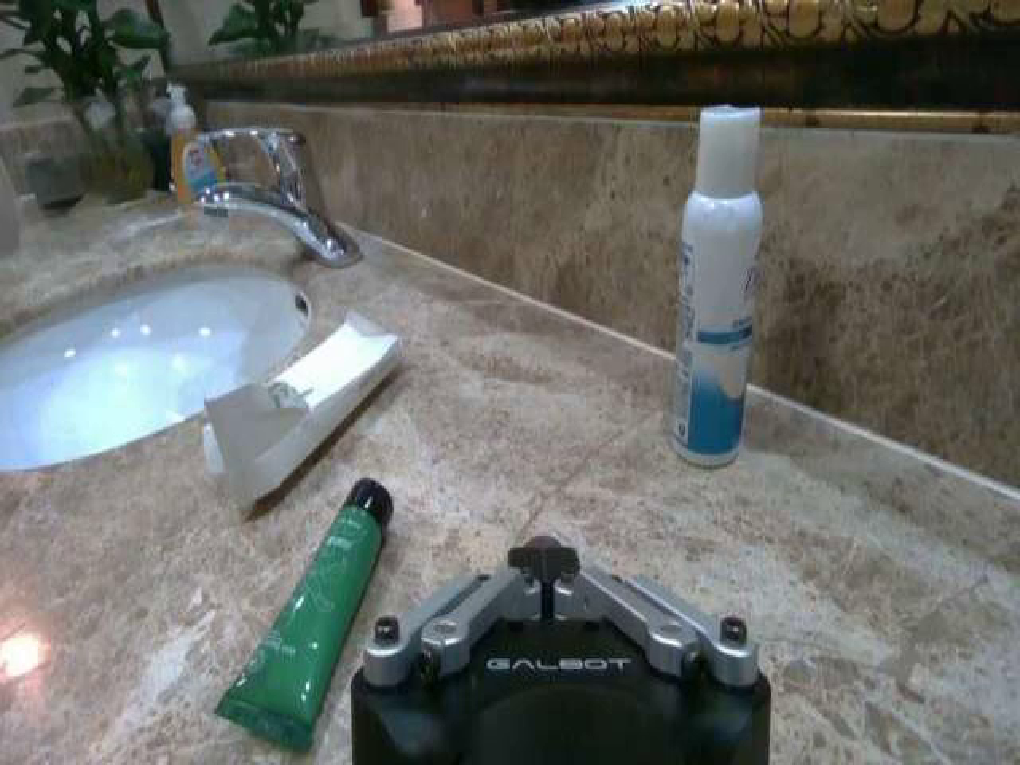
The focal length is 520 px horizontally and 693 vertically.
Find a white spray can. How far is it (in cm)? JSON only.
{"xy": [714, 289], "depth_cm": 25.6}
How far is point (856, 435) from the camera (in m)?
0.295
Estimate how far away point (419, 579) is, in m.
0.254
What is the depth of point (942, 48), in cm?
22.5
